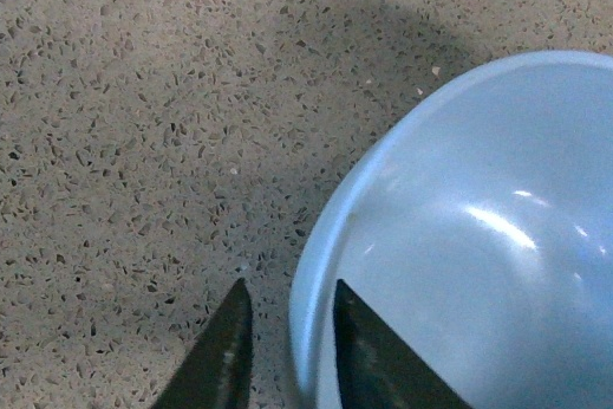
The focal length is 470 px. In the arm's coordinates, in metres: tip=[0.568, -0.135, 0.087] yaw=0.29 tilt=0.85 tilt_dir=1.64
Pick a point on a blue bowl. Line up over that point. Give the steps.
Blue bowl: at (474, 225)
Spot straight below the gripper: (283, 295)
Offset right in the picture ≈ 0.071 m
Offset up in the picture ≈ 0.026 m
Picture right, in the arm's axes = (cos(yaw), sin(yaw)) = (cos(0.29), sin(0.29)) = (0.958, 0.286)
Picture up, in the arm's axes = (-sin(yaw), cos(yaw)) = (-0.286, 0.958)
Move = offset right * picture right + offset up * picture up = 0.071 * (0.958, 0.286) + 0.026 * (-0.286, 0.958) = (0.061, 0.045) m
Goal = tip + move = (0.568, -0.135) + (0.061, 0.045) = (0.629, -0.090) m
Distance to move = sqrt(0.061^2 + 0.045^2) = 0.076 m
Lined up before moving (within 0.02 m)? 0.076 >= 0.02, so no
